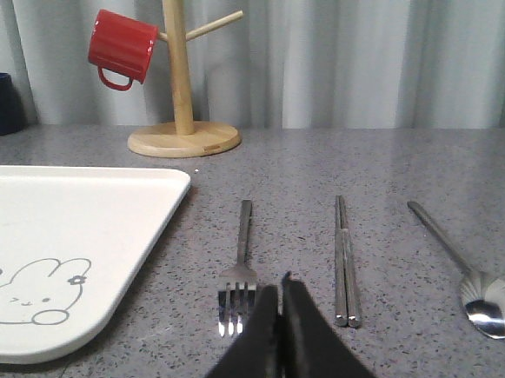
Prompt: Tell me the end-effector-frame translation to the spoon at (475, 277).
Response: Right by 0.127 m; down by 0.078 m; forward by 0.151 m

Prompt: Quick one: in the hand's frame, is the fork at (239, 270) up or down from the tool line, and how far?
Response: Down by 0.072 m

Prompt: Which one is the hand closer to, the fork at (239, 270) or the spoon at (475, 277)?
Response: The fork

